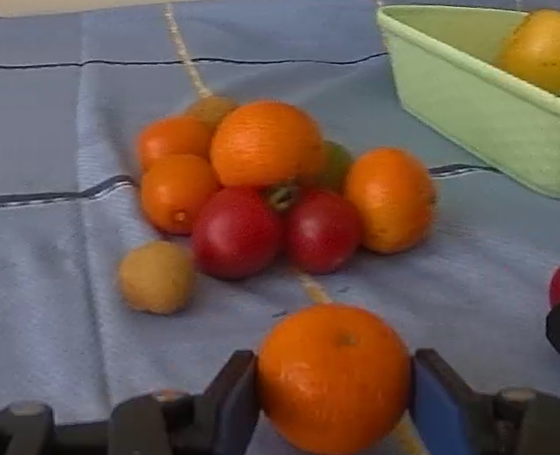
(1) Need the closer of the surface at (257, 115) and the surface at (25, 0) to the camera.
(a) the surface at (25, 0)
(b) the surface at (257, 115)
Solution: (b) the surface at (257, 115)
(2) How far off is the surface at (452, 454) from the surface at (257, 115)?
(a) 143 mm
(b) 277 mm
(c) 74 mm
Solution: (a) 143 mm
(3) Compute the depth of the surface at (546, 451) in camera coordinates.
(a) 115 mm
(b) 80 mm
Solution: (b) 80 mm
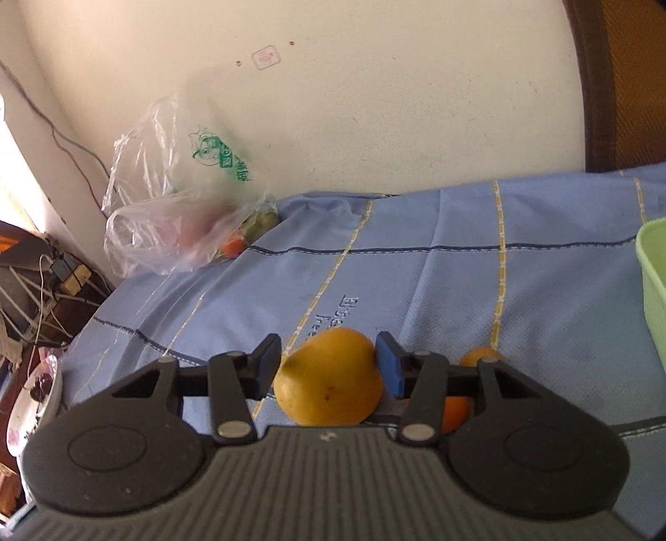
(4) Need the closer of the surface at (374, 285) and the surface at (321, 117) to the camera.
(a) the surface at (321, 117)
(b) the surface at (374, 285)
Solution: (b) the surface at (374, 285)
(5) How far off is the surface at (124, 438) from the surface at (292, 72)?
(a) 208 mm
(b) 344 mm
Solution: (b) 344 mm
(6) Compute the depth of the surface at (124, 438) in camera coordinates.
(a) 204 mm
(b) 97 mm
(c) 46 mm
(d) 22 mm
Solution: (c) 46 mm
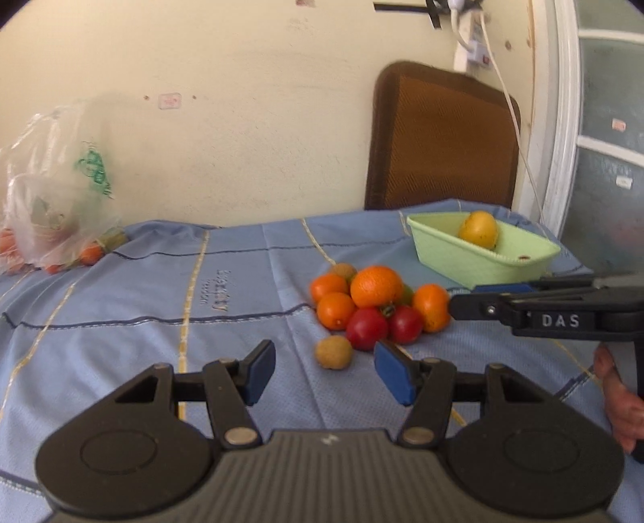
(7) Need the closer of the surface at (231, 414) and the surface at (90, 385) to the camera.
(a) the surface at (90, 385)
(b) the surface at (231, 414)
Solution: (b) the surface at (231, 414)
(8) How far off is the surface at (87, 290) from the surface at (235, 79)?
(a) 347 mm
(b) 171 mm
Solution: (a) 347 mm
(9) Compute the depth of the surface at (222, 106) in camera coordinates.
(a) 712 mm
(b) 371 mm
(c) 193 mm
Solution: (b) 371 mm
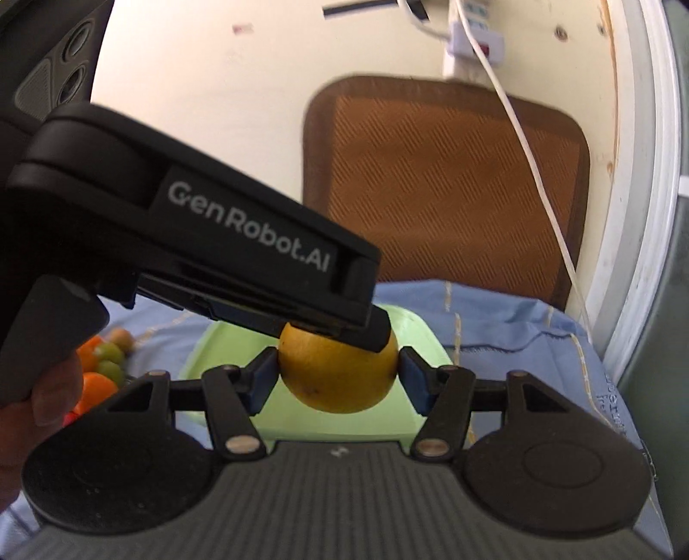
(10) Need the closer of the surface at (187, 126) and the surface at (476, 18) to the camera.
(a) the surface at (476, 18)
(b) the surface at (187, 126)
Solution: (a) the surface at (476, 18)
(11) How far off is the surface at (285, 232) from the surface at (466, 282)?
(a) 365 mm
(b) 213 mm
(c) 626 mm
(d) 124 mm
Solution: (a) 365 mm
(12) Compute the depth of the surface at (393, 365) in camera coordinates.
(a) 60 mm
(b) 30 mm
(c) 122 mm
Solution: (c) 122 mm
